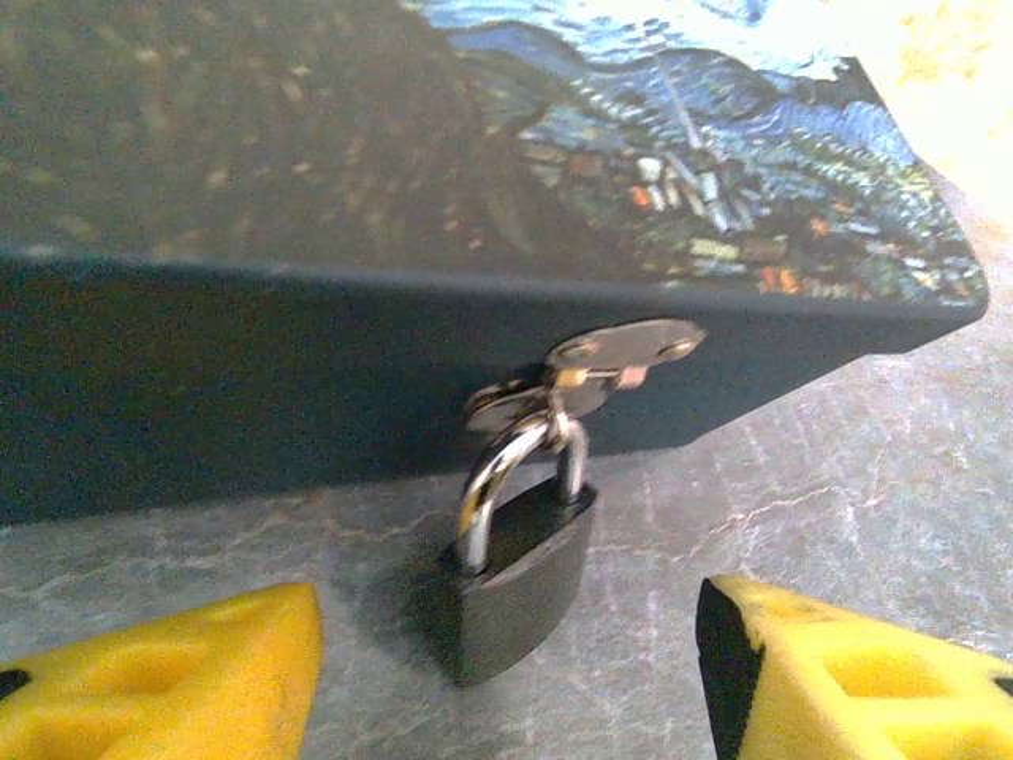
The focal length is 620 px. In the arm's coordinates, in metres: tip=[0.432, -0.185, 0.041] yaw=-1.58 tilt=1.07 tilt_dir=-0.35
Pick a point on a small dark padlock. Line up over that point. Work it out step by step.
Small dark padlock: at (512, 569)
Spot straight below the gripper: (494, 615)
Gap right in the image ≈ -0.001 m
Gap up in the image ≈ 0.006 m
Image right, in the arm's axes = (cos(yaw), sin(yaw)) = (cos(-1.58), sin(-1.58)) = (-0.009, -1.000)
Image up, in the arm's axes = (-sin(yaw), cos(yaw)) = (1.000, -0.009)
Move = gap right × image right + gap up × image up = -0.001 × (-0.009, -1.000) + 0.006 × (1.000, -0.009) = (0.006, 0.001) m
Target = tip + move = (0.432, -0.185) + (0.006, 0.001) = (0.438, -0.184) m
Length of the move = √(0.006² + 0.001²) = 0.006 m
Already lined up (within 0.02 m)? 0.006 < 0.02, so yes
